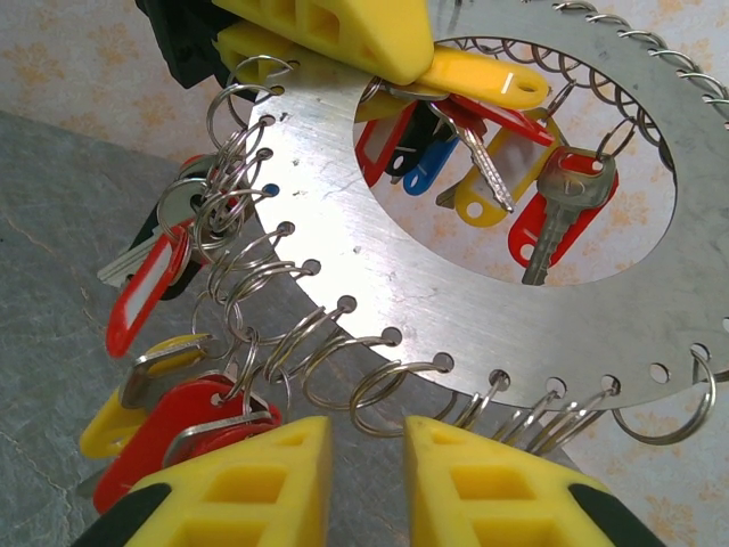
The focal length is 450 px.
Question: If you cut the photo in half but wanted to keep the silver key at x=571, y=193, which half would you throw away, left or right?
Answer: Left

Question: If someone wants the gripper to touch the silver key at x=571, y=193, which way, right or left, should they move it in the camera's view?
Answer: Right

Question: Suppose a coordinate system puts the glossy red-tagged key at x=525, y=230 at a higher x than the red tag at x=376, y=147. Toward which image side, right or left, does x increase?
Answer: Right

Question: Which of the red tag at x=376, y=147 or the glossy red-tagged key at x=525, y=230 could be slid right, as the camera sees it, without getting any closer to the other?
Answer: The glossy red-tagged key

